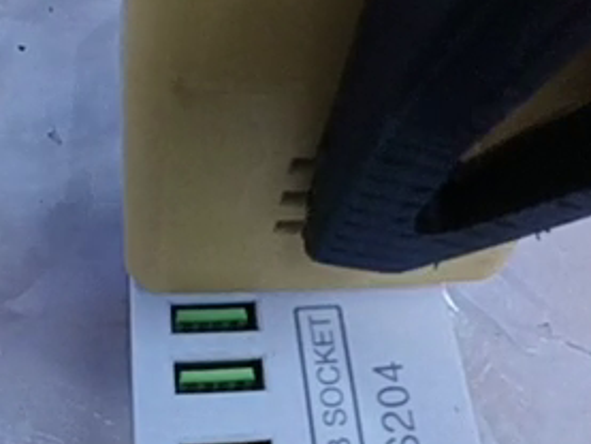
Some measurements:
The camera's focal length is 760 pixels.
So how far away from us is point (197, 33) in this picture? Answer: It's roughly 6.6 cm from the lens.
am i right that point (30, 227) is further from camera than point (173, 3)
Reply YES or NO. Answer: YES.
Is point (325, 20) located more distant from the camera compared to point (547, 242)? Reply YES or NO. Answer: NO.
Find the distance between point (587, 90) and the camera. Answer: Looks like 7.6 cm.
